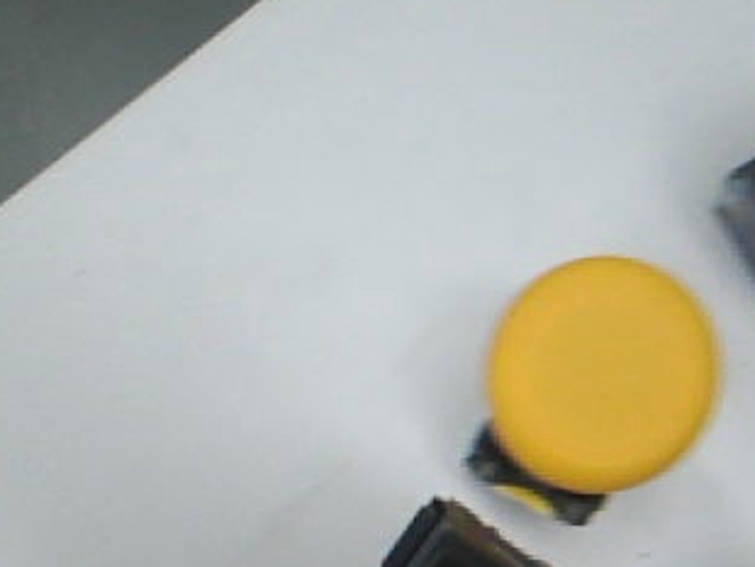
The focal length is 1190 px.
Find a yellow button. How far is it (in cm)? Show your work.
Location: (602, 368)
Endpoints: (602, 259), (602, 492)
Apparent size = 492 - 259 = 233 px
True size ≈ 3.7 cm
Depth = focal length * true size / apparent size = 1190 * 3.7 / 233 = 18.9 cm
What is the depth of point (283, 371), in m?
0.261
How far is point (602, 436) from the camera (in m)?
0.187
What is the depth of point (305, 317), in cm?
26.3
